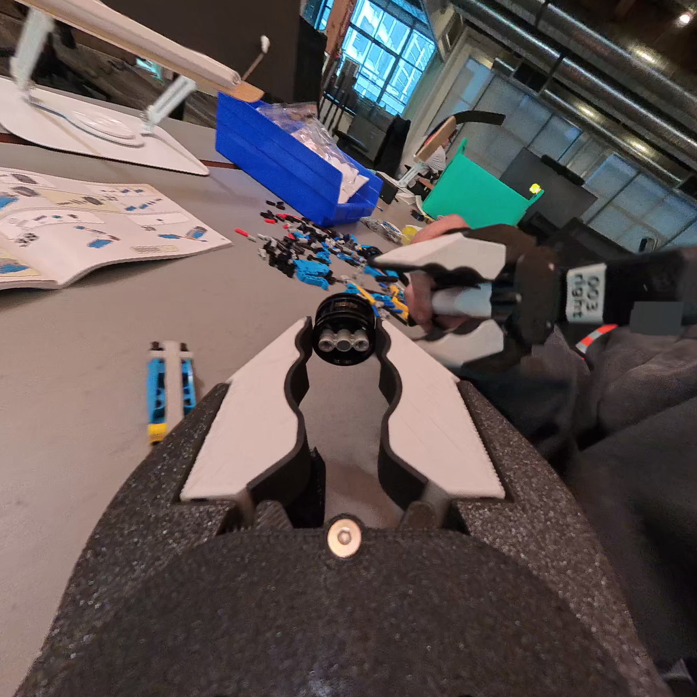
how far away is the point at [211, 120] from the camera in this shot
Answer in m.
2.790 metres
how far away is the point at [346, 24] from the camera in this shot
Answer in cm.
336.8 centimetres
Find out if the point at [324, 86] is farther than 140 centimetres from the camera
yes
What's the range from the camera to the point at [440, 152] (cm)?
284.7 centimetres
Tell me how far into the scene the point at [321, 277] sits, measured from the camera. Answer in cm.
39.8 centimetres
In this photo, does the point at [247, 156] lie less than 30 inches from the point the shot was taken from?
yes
